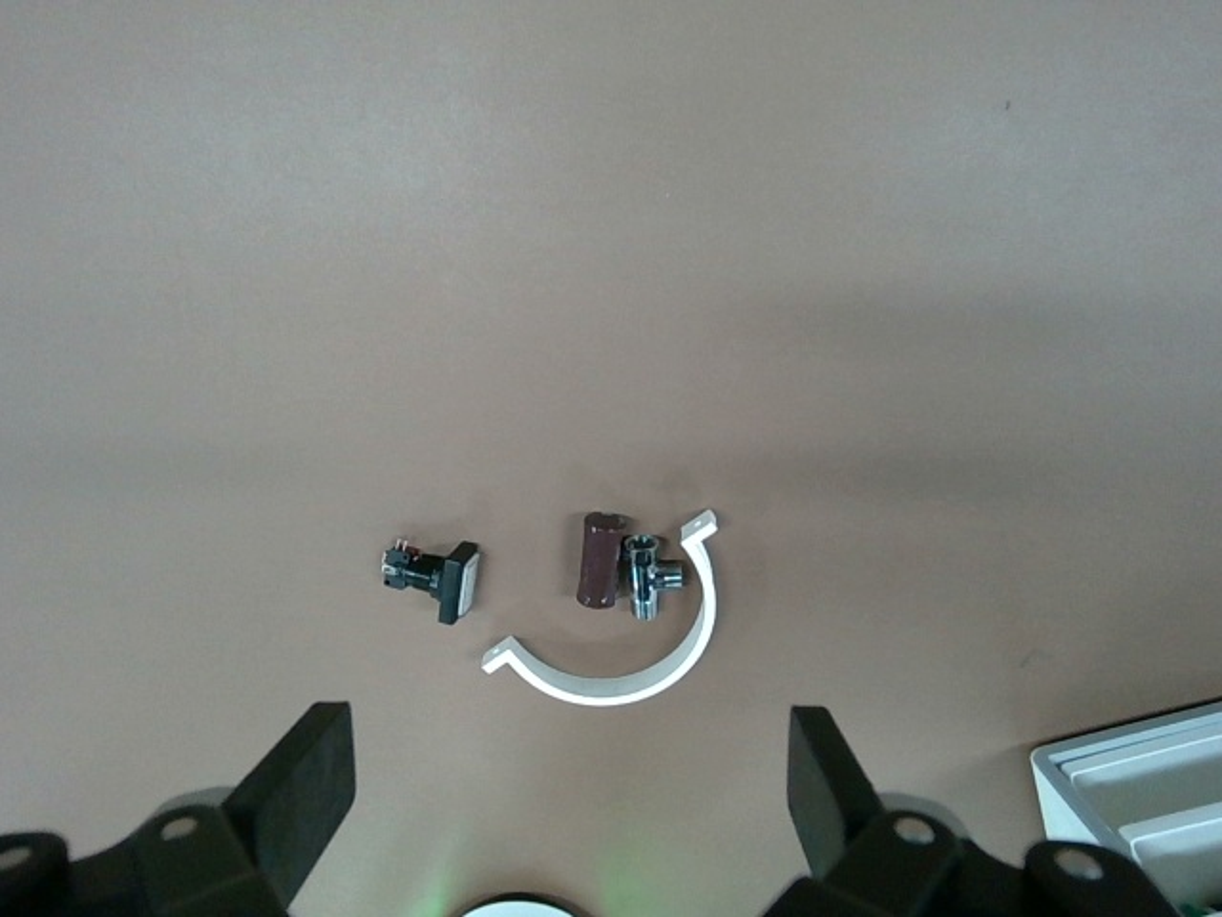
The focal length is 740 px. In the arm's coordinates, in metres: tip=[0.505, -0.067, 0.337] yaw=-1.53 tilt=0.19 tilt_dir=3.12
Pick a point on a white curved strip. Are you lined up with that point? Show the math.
White curved strip: at (625, 688)
Where the gripper would land: (606, 416)
Error right in the image ≈ 0.009 m
Error up in the image ≈ -0.203 m
Image right, in the arm's axes = (cos(yaw), sin(yaw)) = (cos(-1.53), sin(-1.53)) = (0.041, -0.999)
Image up, in the arm's axes = (-sin(yaw), cos(yaw)) = (0.999, 0.041)
Move = error right · image right + error up · image up = 0.009 · (0.041, -0.999) + (-0.203) · (0.999, 0.041) = (-0.202, -0.017) m
Goal = tip + move = (0.505, -0.067) + (-0.202, -0.017) = (0.303, -0.084) m
Length of the move = √((-0.202)² + (-0.017)²) = 0.203 m
Lined up (within 0.02 m)? 0.203 ≥ 0.02, so no
